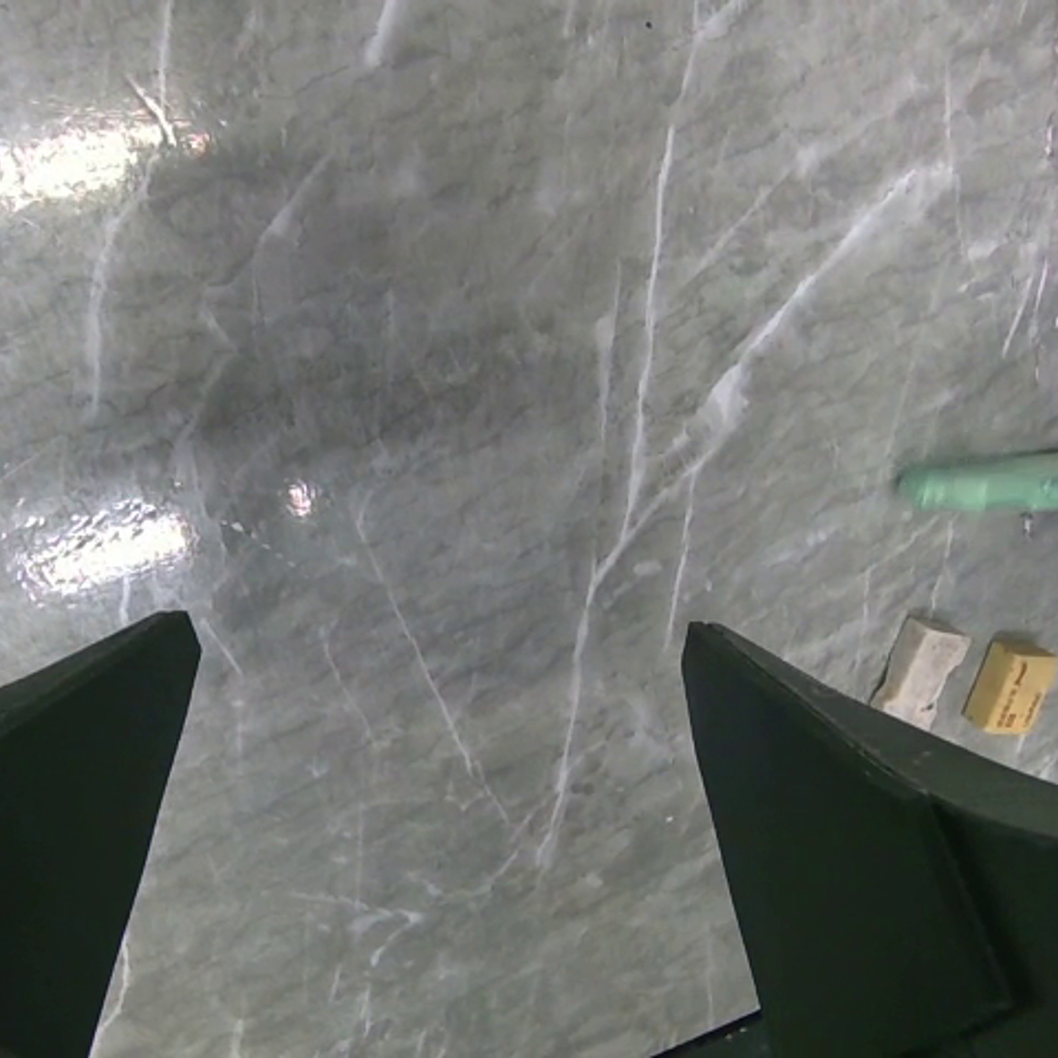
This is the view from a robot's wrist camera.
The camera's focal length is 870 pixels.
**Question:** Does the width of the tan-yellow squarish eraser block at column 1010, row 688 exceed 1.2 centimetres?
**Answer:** yes

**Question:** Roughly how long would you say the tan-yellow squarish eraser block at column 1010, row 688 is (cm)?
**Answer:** About 3.6 centimetres, I think.

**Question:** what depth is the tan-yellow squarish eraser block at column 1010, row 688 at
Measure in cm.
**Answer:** I'd say 30.9 centimetres.

